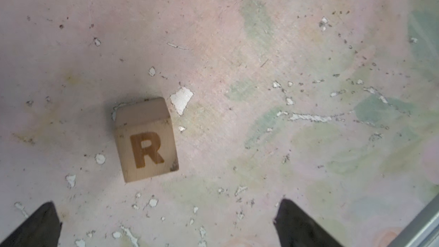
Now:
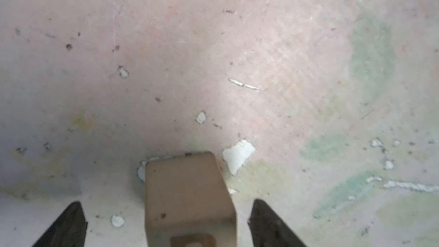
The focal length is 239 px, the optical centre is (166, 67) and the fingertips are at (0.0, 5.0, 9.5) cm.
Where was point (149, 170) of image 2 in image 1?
[119, 110]
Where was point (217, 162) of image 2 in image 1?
[167, 105]
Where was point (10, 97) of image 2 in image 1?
[23, 63]
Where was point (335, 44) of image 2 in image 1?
[232, 16]
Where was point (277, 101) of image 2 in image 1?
[202, 57]
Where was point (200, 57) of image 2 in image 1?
[146, 29]
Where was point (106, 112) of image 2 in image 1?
[87, 71]
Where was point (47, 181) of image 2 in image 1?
[48, 127]
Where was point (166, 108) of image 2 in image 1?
[127, 66]
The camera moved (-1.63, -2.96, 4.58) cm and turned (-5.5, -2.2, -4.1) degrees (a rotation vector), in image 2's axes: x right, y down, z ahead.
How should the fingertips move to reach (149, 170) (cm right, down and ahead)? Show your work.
Same point in image 1: (119, 110)
Lens distortion: small
Without the rotation = (119, 110) rotated by (5.5, 2.2, 4.1) degrees = (127, 83)
Disparity in y = 83 - 170 = -87 px
Pixels from centre = 83 - 67 = 16 px
Depth = (focal length * move down - pixels from centre * move ahead) / disparity = (239 * (-2.96) - 16 * 4.58) / (-87) = (-707.44 - 73.28) / (-87) = -780.72 / (-87) = 9.0 cm
Right of the camera ~ -0.6 cm
Down from the camera ~ 3.6 cm
Offset = (right, down, depth) - fingertips = (-0.6, 3.6, 9.0) - (0.0, 5.0, 9.5) = (-0.6, -1.4, -0.5) cm
Would closing now pinch that exact spot? maybe
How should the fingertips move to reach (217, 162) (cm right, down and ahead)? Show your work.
Same point in image 1: (167, 105)
Lens distortion: small
Without the rotation = (167, 105) rotated by (5.5, 2.2, 4.1) degrees = (174, 82)
Disparity in y = 82 - 162 = -80 px
Pixels from centre = 82 - 67 = 15 px
Depth = (focal length * move down - pixels from centre * move ahead) / disparity = (239 * (-2.96) - 15 * 4.58) / (-80) = (-707.44 - 68.7) / (-80) = -776.14 / (-80) = 9.7 cm
Right of the camera ~ 2.0 cm
Down from the camera ~ 3.6 cm
Offset = (right, down, depth) - fingertips = (2.0, 3.6, 9.7) - (0.0, 5.0, 9.5) = (2.0, -1.4, 0.2) cm
Would closing now pinch that exact spot? maybe
